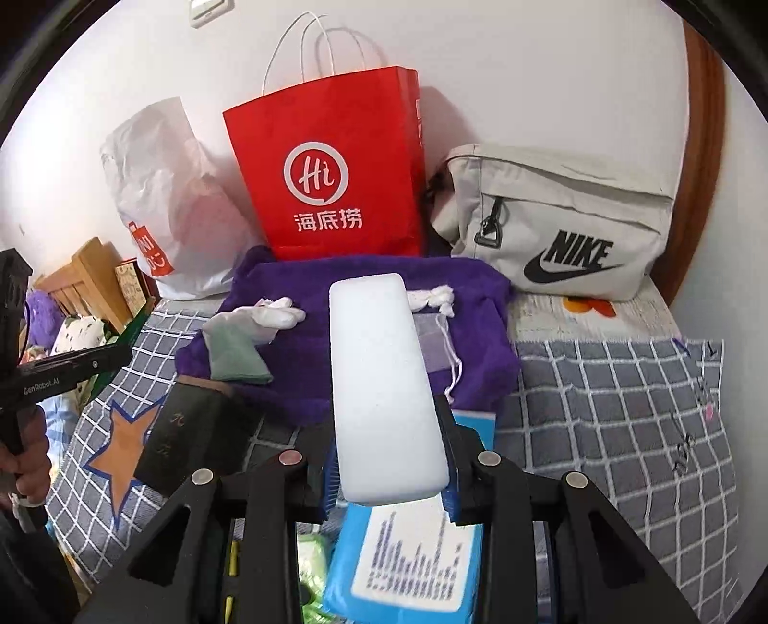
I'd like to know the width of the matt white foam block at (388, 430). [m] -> 0.032 meters
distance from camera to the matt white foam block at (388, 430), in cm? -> 8.5 centimeters
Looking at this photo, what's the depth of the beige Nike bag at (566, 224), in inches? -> 11.1 inches
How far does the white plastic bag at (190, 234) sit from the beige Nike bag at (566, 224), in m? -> 0.477 meters
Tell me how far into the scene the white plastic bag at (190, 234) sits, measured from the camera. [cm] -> 32.5 centimeters
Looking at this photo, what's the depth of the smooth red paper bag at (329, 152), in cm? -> 29.0 centimeters
